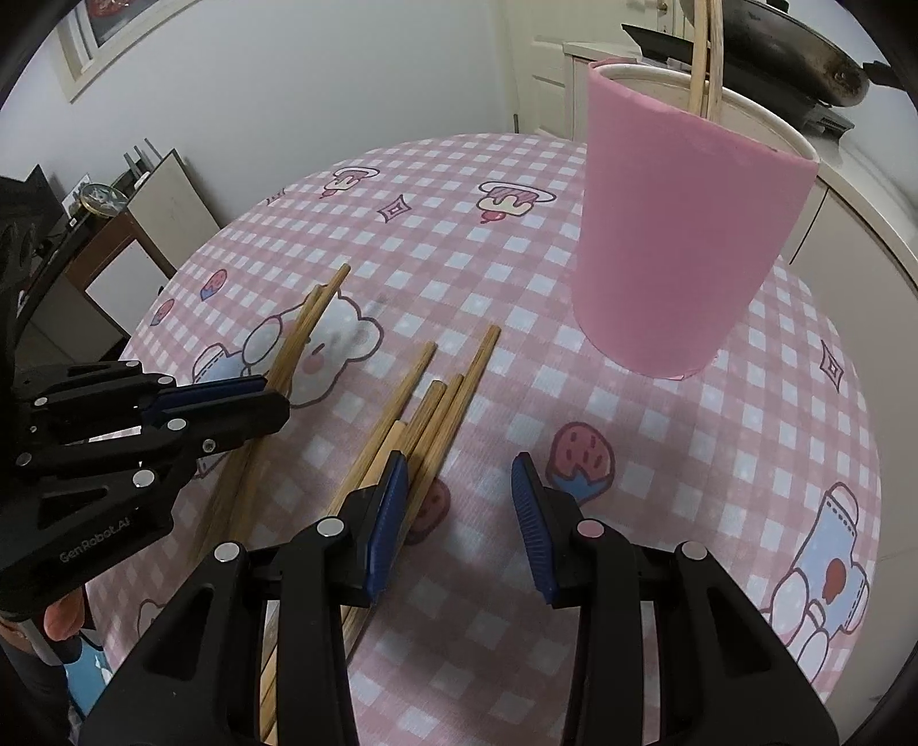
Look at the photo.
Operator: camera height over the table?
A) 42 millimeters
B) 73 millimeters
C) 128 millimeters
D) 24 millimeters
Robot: C
